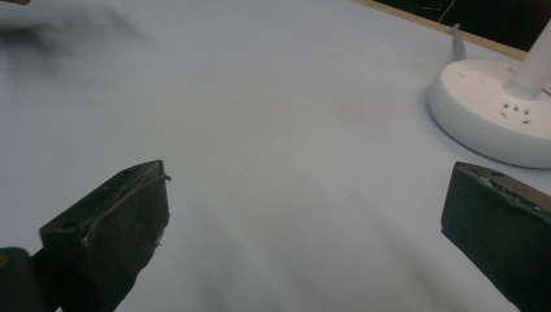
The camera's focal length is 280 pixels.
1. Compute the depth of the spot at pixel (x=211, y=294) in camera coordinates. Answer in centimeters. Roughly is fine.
14
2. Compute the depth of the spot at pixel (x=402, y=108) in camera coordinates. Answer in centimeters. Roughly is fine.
25
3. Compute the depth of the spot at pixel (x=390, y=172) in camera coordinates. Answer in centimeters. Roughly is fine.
20
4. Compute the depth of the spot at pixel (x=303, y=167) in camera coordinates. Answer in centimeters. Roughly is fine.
20
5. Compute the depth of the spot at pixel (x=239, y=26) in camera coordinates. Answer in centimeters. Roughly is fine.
36
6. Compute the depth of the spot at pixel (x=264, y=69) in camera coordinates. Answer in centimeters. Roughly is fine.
29
